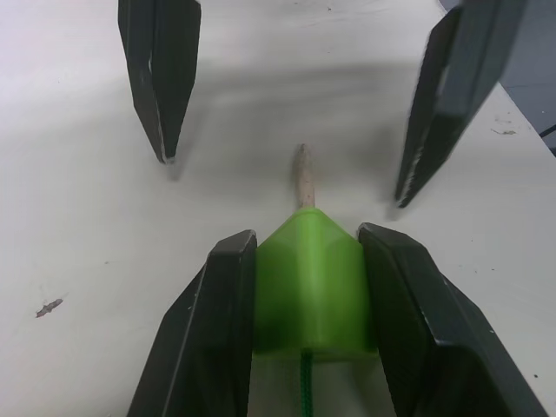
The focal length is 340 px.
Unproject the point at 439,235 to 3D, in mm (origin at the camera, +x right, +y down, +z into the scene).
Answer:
(47, 8, 100)

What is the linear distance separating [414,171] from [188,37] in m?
0.078

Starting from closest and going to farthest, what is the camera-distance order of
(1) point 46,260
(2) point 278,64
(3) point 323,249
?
(3) point 323,249, (1) point 46,260, (2) point 278,64

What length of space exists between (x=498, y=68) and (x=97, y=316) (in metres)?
0.119

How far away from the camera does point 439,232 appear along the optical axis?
101mm

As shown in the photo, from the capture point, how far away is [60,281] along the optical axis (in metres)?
0.099

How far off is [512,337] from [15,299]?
13.6 cm

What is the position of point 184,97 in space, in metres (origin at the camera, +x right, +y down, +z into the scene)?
(-0.030, -0.036, 0.110)

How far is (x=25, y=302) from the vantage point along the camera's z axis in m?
0.097

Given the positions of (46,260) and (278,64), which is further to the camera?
(278,64)

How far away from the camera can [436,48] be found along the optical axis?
0.084 metres

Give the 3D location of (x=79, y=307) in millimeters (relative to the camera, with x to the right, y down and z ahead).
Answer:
(-56, 28, 95)

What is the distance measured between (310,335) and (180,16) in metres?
0.091

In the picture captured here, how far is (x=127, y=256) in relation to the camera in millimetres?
102

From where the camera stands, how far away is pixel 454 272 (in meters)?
0.095

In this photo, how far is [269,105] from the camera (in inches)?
5.17

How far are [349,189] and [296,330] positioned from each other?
5.3 cm

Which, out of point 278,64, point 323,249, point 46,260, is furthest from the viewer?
point 278,64

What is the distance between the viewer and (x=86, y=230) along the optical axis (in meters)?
0.107

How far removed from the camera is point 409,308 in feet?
0.204

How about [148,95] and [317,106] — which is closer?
[148,95]

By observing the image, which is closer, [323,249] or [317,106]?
[323,249]
